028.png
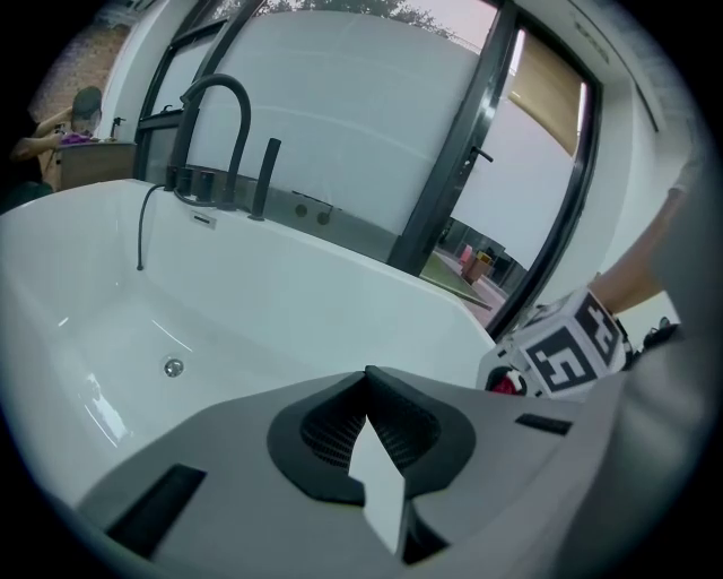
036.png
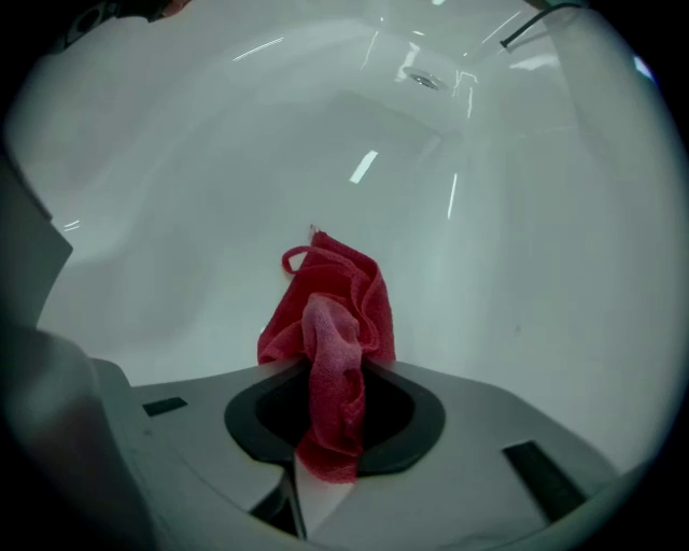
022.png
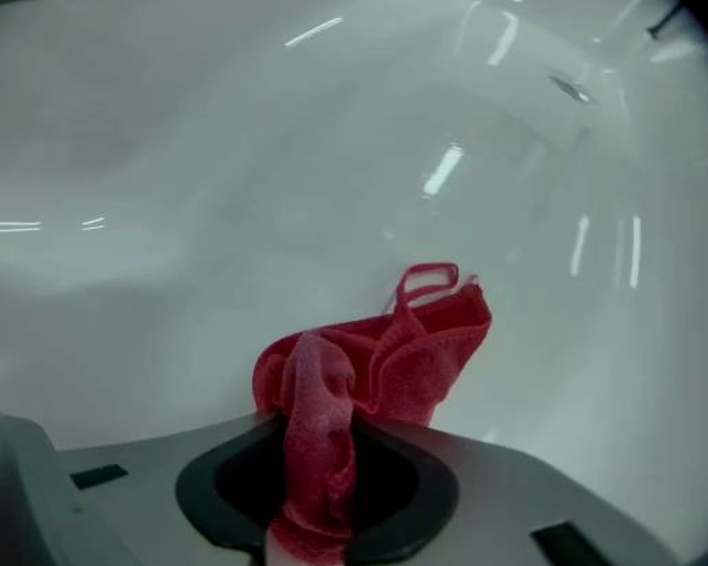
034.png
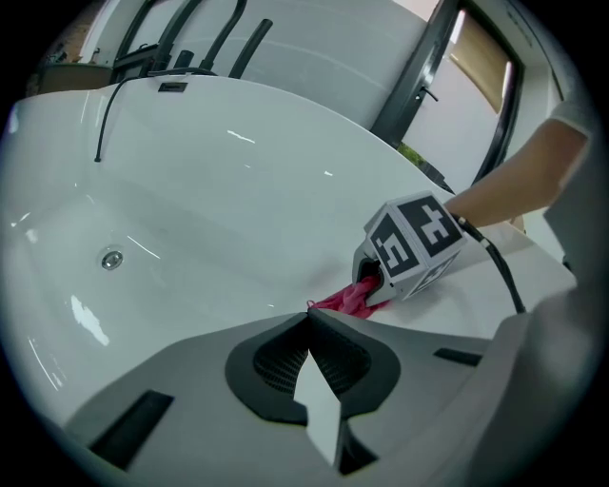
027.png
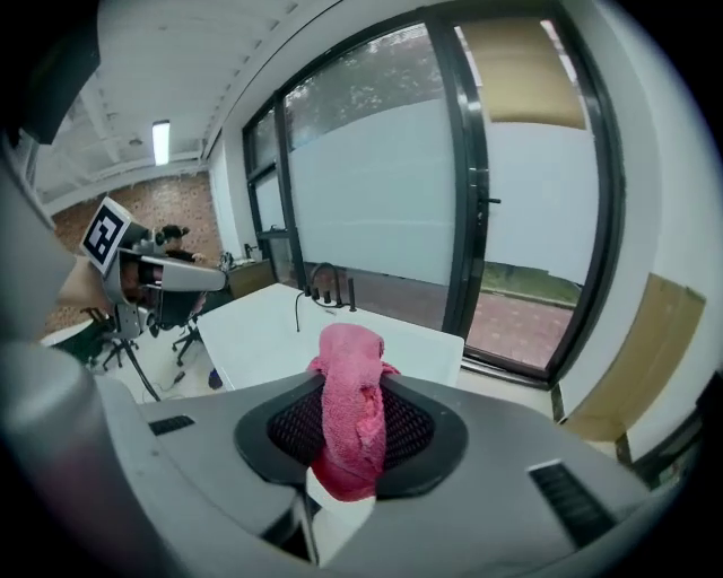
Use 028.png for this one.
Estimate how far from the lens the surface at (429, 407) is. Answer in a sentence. The surface at (429, 407) appears at a camera distance of 2.4 in.
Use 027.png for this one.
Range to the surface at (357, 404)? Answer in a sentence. The estimated depth of the surface at (357, 404) from the camera is 3.5 in.
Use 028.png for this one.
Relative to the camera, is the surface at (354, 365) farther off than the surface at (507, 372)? yes
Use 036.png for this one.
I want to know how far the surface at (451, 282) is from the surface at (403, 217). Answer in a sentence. In the real scene, the surface at (451, 282) and the surface at (403, 217) are separated by 2.9 in, point to point.
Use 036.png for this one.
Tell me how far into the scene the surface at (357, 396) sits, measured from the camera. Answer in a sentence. Measured from the camera, the surface at (357, 396) is 3.1 in away.
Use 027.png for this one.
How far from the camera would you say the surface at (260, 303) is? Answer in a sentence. The distance between the lens and the surface at (260, 303) is 46.4 in.
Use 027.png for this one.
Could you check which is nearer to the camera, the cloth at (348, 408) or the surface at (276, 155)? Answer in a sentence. Between the cloth at (348, 408) and the surface at (276, 155), the one closer to the camera is the cloth at (348, 408).
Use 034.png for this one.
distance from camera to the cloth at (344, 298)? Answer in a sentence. The cloth at (344, 298) is at a depth of 9.0 in.
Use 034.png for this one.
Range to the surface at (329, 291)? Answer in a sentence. The range from the camera to the surface at (329, 291) is 13.3 in.
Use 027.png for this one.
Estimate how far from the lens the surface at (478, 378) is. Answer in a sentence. The distance from the camera to the surface at (478, 378) is 38.9 in.
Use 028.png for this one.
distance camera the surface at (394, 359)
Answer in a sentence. From where the picture was taken, the surface at (394, 359) is about 16.3 in away.
